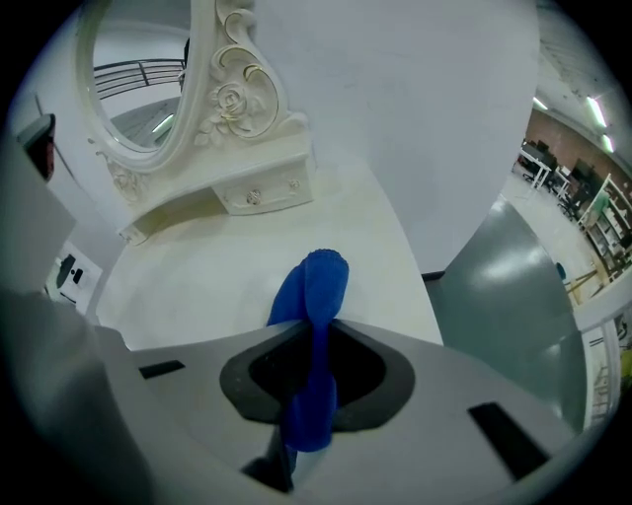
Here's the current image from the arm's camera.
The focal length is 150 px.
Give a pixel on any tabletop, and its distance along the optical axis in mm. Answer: (206, 281), 192 millimetres
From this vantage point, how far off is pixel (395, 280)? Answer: 154 millimetres.
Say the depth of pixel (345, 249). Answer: 190 millimetres.
